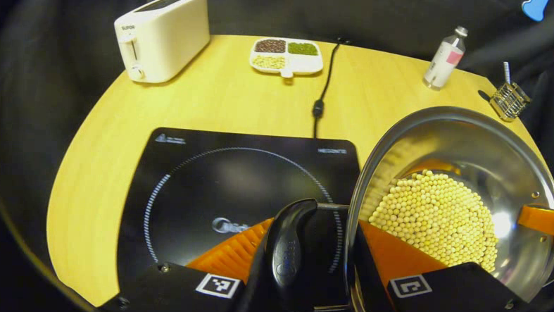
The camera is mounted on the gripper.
Query: Between the white toaster at (x=162, y=36) and the divided snack dish at (x=286, y=56), which is nearer the lens?
Result: the white toaster
Query: Which is the closer of the two, point (x=410, y=229) or point (x=164, y=105)?
Result: point (x=410, y=229)
Query: Depth of point (x=393, y=237) from the viewer? Roughly is fine.
Result: 106 mm
Query: Please report the distance between the lens and point (x=482, y=177). Roughly is fine.
Result: 171 mm
Query: Find the distance between point (x=498, y=172) and the camera. Roughly is fine.
Result: 158 mm
Query: How far does point (x=187, y=36) lie from the point of view of this shot? Roughly is fine.
Result: 386 mm
